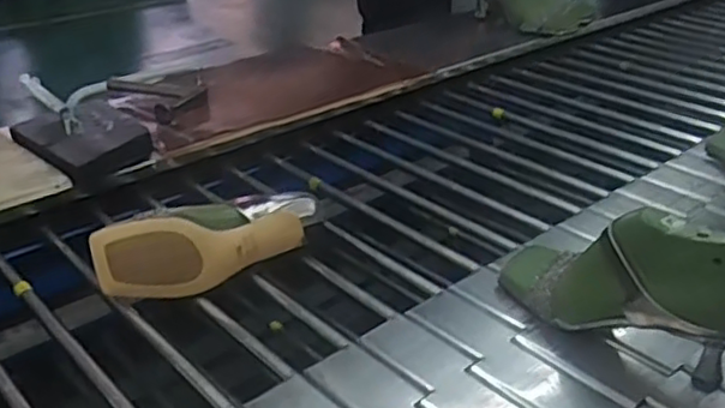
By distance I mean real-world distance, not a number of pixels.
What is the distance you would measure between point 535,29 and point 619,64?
18.2 cm

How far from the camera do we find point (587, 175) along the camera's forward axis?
3.320ft

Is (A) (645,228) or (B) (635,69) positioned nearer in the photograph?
(A) (645,228)

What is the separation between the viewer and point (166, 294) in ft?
2.444

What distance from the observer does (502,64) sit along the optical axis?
1.464 m

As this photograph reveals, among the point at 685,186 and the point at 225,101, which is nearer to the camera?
the point at 685,186

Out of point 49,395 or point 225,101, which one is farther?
point 225,101

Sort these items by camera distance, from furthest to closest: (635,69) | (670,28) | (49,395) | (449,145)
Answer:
(670,28), (635,69), (449,145), (49,395)

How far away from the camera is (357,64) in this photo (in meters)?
1.276

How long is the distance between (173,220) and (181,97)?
15.32 inches

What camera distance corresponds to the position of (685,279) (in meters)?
0.611

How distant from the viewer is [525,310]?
731 millimetres

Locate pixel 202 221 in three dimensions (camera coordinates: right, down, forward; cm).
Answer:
(-16.5, 1.8, 76.7)

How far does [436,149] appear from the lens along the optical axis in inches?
43.98

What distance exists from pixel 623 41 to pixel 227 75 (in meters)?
0.880

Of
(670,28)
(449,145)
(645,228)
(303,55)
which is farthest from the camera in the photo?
(670,28)

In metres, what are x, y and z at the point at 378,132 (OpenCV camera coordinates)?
(0.025, -0.110, 1.152)

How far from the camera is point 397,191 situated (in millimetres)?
996

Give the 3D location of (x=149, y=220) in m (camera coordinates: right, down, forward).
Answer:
(-0.210, 0.016, 0.736)

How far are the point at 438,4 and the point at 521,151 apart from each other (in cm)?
116.3

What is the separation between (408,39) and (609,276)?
1.176 metres

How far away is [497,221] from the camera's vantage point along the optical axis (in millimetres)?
910

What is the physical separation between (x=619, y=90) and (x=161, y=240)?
3.094ft
